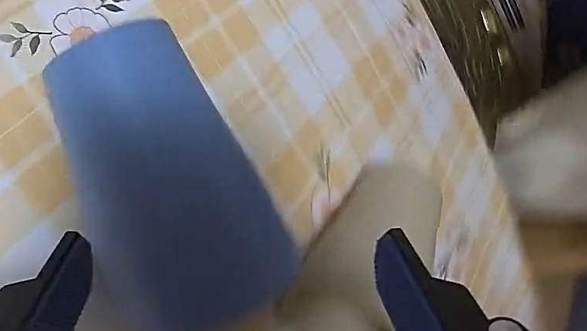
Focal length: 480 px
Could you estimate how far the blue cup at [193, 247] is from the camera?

14.6 cm

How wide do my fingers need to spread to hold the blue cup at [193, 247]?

6.2 cm

